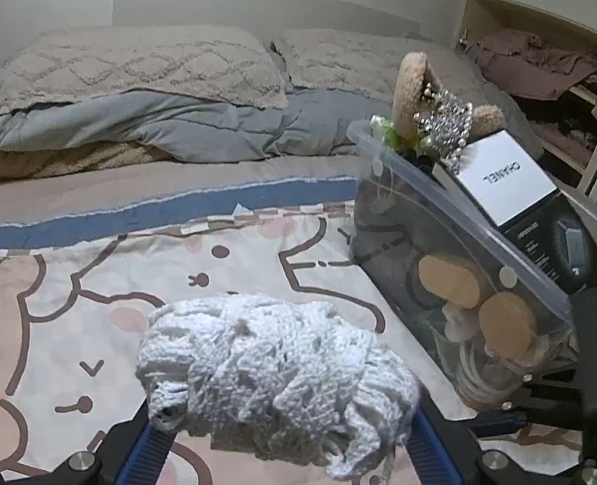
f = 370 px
Question: How far is the cartoon-print blanket seen at column 50, row 302 from where the picture was taken? In mm, please. Return JSON.
Answer: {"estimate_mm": 381}

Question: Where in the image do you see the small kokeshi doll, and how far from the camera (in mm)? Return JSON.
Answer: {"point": null, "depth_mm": null}

Question: Quick one: depth of the white box seen at column 504, row 177? In mm, please. Return JSON.
Answer: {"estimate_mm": 317}

